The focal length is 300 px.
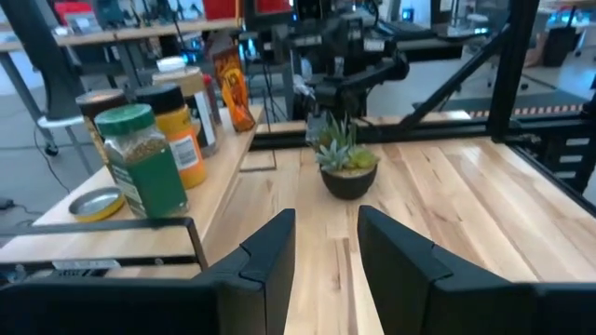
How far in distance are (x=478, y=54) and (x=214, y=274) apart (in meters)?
0.724

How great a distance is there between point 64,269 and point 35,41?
5.822 feet

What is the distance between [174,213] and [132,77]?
2.576 metres

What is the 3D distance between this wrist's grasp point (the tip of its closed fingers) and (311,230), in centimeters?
38.0

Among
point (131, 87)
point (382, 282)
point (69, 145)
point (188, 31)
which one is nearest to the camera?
point (382, 282)

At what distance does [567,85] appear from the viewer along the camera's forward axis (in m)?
3.150

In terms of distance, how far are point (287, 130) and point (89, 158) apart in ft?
8.695

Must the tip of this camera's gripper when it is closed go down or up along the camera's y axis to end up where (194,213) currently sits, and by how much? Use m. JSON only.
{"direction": "down", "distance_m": 0.023}

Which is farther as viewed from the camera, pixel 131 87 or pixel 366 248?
pixel 131 87

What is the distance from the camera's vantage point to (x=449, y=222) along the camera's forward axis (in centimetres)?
46.5

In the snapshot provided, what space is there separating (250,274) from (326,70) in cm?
55.4

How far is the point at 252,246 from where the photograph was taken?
0.074 meters

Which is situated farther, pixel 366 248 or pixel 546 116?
pixel 546 116

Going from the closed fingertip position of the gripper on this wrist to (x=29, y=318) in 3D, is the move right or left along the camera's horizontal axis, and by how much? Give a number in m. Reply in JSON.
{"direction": "left", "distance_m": 0.042}

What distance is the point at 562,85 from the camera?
124.55 inches

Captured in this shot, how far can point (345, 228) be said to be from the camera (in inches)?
18.75

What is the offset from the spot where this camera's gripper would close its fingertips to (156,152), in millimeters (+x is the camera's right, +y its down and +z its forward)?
(-134, -35, 150)

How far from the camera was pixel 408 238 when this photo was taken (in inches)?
3.08

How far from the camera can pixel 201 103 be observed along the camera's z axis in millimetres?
378

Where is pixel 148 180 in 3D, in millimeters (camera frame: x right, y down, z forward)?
(-131, 9, 259)

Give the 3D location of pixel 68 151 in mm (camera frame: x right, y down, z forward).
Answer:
(-2257, -190, 2903)

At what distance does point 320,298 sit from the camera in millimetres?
370

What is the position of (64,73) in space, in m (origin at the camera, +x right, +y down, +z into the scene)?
(-1.223, -0.507, 1.547)

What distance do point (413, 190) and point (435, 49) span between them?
0.611 metres

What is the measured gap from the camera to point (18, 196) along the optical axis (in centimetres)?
220.9

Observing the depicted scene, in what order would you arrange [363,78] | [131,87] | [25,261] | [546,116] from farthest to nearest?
[131,87] > [546,116] > [363,78] > [25,261]

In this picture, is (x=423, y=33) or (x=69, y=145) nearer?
(x=423, y=33)
